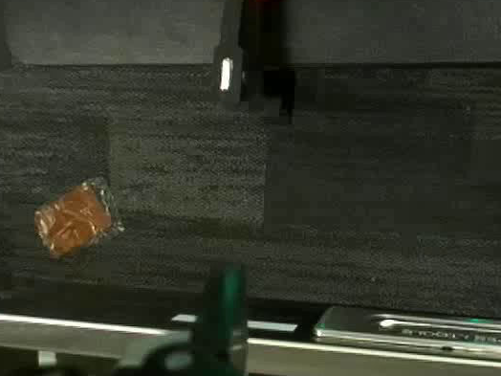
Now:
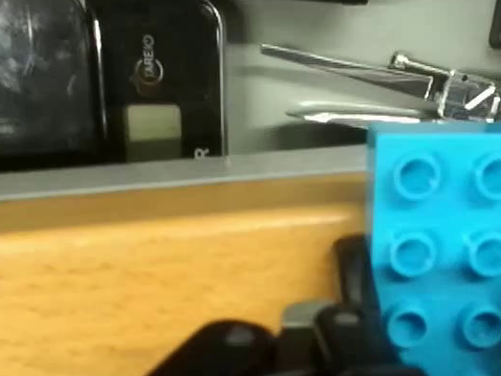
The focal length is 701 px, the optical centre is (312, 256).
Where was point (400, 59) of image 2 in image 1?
out of view
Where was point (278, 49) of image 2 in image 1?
out of view
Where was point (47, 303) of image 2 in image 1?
out of view
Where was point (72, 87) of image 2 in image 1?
out of view
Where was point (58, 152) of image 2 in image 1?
out of view
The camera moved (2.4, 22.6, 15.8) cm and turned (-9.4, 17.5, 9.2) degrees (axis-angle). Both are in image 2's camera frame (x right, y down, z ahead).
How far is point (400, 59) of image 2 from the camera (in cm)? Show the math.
In image 1: out of view, so can't triangulate
Estimated depth ~ 30.3 cm
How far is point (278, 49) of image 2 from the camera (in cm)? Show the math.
In image 1: out of view, so can't triangulate
Estimated depth ~ 29.7 cm
